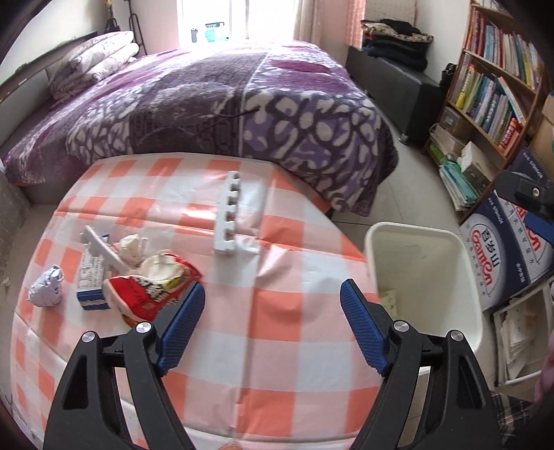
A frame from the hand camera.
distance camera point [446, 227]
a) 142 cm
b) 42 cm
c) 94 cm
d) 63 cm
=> d) 63 cm
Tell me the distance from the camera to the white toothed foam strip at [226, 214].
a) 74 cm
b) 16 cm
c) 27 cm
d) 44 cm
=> c) 27 cm
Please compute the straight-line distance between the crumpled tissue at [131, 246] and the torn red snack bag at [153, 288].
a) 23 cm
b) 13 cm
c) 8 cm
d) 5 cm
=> c) 8 cm
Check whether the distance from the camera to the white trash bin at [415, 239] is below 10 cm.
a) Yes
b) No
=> b) No
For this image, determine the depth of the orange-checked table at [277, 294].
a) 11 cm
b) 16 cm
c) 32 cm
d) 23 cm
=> d) 23 cm
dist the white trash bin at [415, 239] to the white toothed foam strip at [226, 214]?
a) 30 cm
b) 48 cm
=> a) 30 cm
